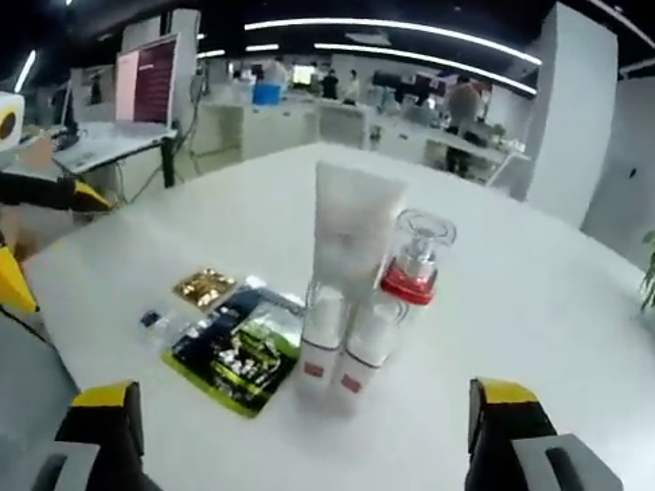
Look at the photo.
Depth of the white table seen at [526, 324] from the viewer?
A. 340 mm B. 580 mm C. 991 mm D. 199 mm
A. 340 mm
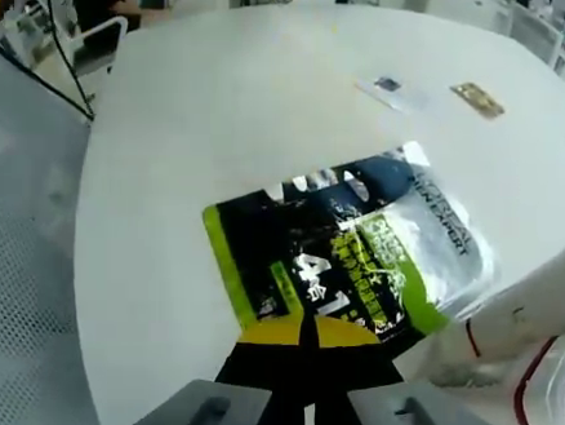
Depth of the flat green-and-black sachet seen at [339, 255] from the viewer?
A. 203 mm B. 142 mm
B. 142 mm
